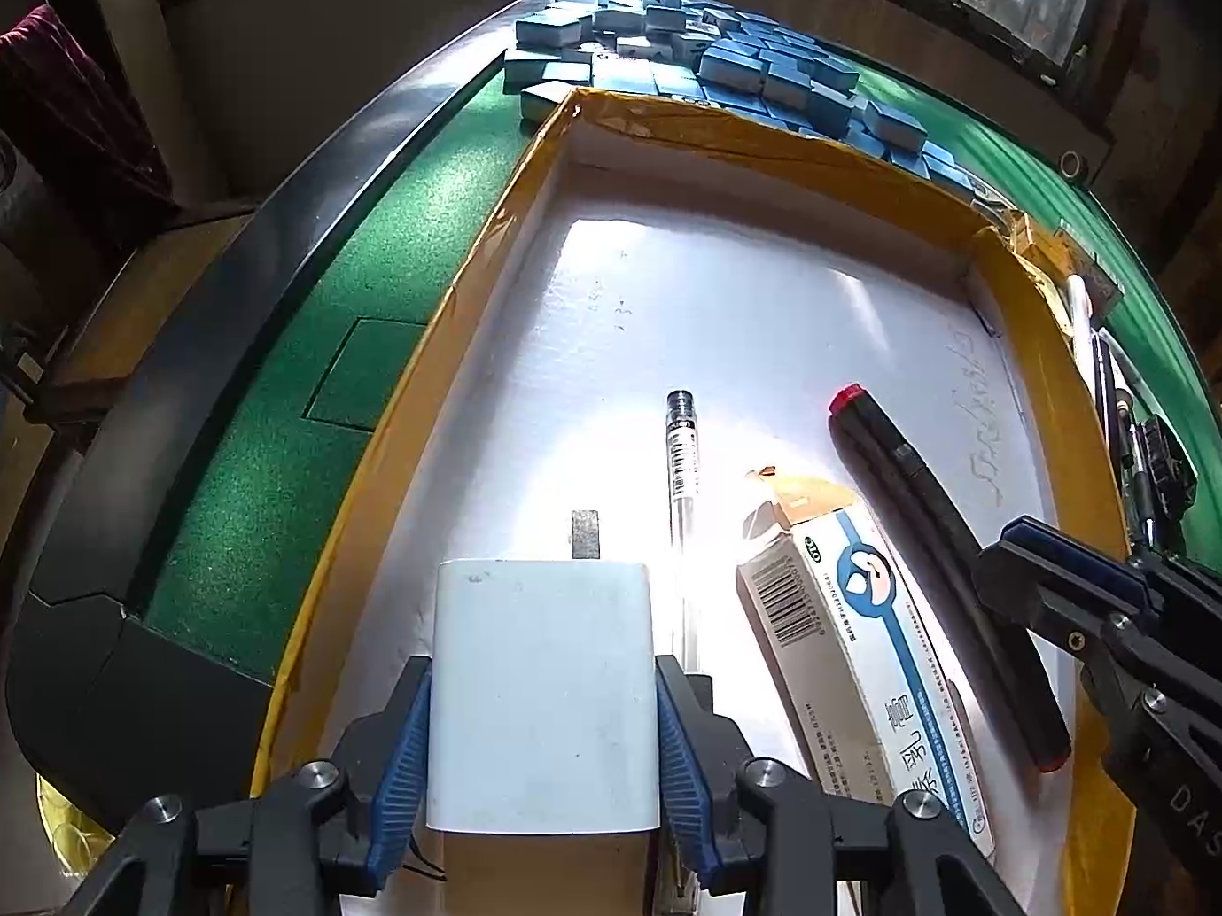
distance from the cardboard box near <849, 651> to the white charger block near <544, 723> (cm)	7
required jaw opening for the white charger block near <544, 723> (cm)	4
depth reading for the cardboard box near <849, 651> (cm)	11
